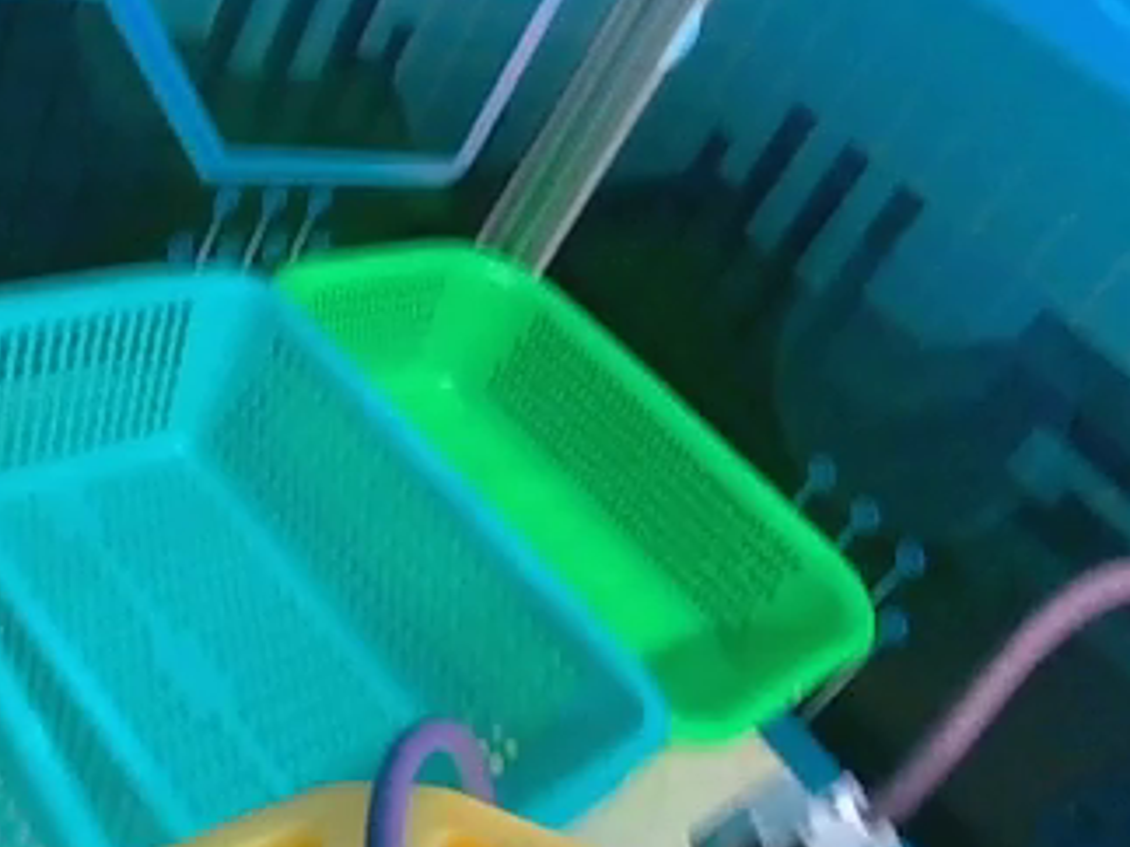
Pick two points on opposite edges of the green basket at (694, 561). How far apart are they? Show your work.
Physical size: about 37.7 cm
Edge pixels: (408, 246), (803, 696)
Size in pixels = sqrt((803 - 408)^2 + (696 - 246)^2) = 599 px
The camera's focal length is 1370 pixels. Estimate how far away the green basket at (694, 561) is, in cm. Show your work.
Depth = focal length * physical size / size in pixels = 1370 * 37.7 / 599 = 86.2 cm
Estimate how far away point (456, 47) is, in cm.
83.2
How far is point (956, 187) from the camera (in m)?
0.774
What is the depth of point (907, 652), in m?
0.817
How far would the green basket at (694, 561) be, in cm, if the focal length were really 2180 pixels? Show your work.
Depth = focal length * physical size / size in pixels = 2180 * 37.7 / 599 = 137.2 cm
